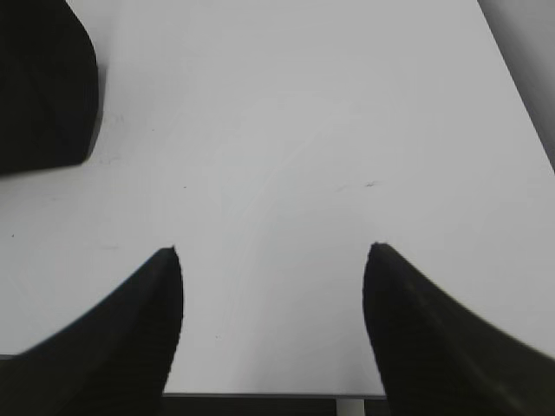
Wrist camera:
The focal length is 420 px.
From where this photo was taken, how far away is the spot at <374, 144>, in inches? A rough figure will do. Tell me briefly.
Along the camera's viewing axis, the spot at <374, 144> is 16 in out.

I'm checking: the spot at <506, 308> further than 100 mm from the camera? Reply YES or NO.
YES.

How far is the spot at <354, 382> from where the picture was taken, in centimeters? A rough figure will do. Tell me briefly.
The distance from the camera to the spot at <354, 382> is 30 cm.

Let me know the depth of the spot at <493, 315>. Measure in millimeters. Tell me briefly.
The spot at <493, 315> is at a depth of 327 mm.

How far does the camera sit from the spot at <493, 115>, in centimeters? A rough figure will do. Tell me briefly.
Measured from the camera, the spot at <493, 115> is 44 cm away.

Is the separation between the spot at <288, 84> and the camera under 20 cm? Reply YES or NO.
NO.

